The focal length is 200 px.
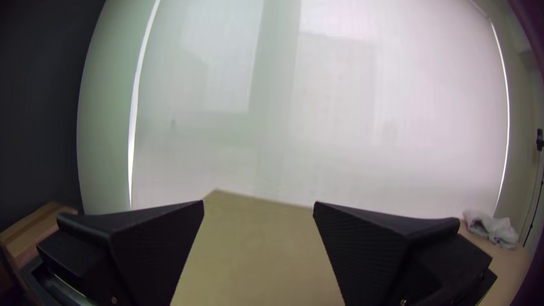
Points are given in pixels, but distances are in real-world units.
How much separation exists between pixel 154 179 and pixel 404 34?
1079 millimetres

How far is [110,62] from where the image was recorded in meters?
0.664

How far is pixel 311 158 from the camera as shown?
0.561 meters

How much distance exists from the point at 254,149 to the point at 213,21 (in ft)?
1.590

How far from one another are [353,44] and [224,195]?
629 mm

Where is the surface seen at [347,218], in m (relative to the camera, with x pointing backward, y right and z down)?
(-0.074, 0.037, 0.026)

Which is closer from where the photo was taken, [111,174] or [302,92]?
[302,92]

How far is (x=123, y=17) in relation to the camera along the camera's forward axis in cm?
63.1

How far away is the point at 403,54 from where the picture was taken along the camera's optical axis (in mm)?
467

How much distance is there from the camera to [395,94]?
0.493 metres

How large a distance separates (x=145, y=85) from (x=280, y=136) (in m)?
0.552

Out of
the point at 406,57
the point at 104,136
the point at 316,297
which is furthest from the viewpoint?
the point at 104,136

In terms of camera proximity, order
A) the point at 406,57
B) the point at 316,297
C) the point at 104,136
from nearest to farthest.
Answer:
the point at 316,297, the point at 406,57, the point at 104,136

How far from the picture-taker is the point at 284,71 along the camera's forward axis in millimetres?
548

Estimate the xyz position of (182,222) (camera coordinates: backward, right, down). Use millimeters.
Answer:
(-80, -35, 30)

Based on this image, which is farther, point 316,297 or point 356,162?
point 356,162

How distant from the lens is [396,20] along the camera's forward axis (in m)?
0.448

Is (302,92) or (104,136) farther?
(104,136)

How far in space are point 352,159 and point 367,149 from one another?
59mm

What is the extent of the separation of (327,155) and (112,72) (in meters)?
0.981

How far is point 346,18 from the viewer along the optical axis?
0.489 metres

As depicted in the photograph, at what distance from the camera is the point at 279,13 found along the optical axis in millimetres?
526

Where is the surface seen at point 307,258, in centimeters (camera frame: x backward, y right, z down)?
(-30.8, 8.6, 18.5)
